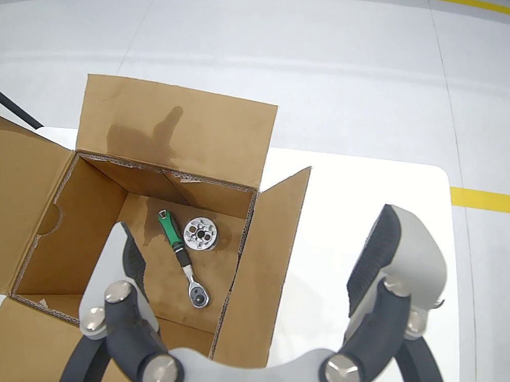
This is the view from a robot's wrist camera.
**The round silver metal disc — how wide is it in reality?
1: 26 millimeters
2: 39 millimeters
3: 59 millimeters**
3

**I'd like to know the distance between the round silver metal disc seen at (200, 234) and the green-handled ratchet wrench seen at (182, 258).
1: 36 millimeters
2: 62 millimeters**
2

**Give me the range from the camera to the green-handled ratchet wrench.
1: 447 millimeters
2: 754 millimeters
3: 265 millimeters
4: 1273 millimeters**
1

